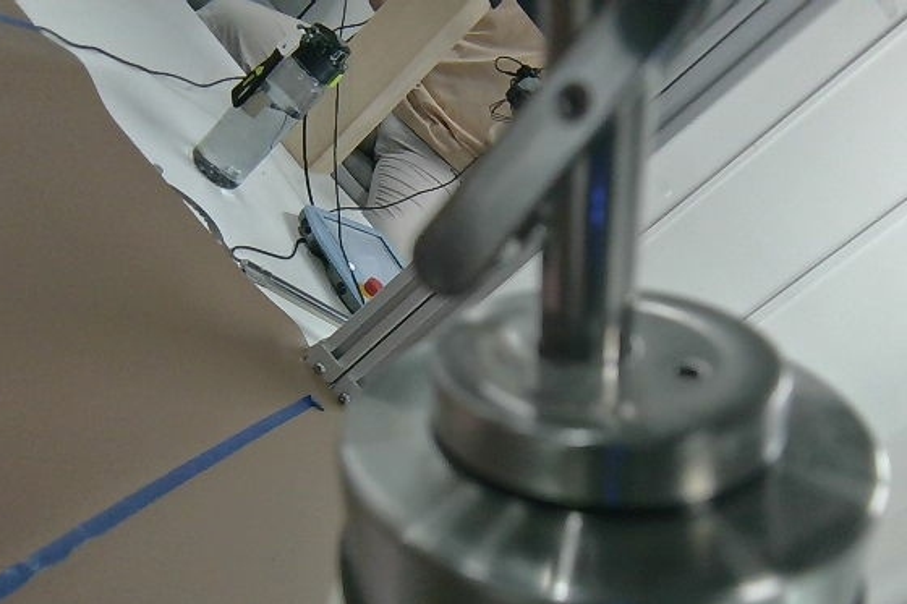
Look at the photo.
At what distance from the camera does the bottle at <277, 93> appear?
91.2 cm
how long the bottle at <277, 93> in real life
24.2 cm
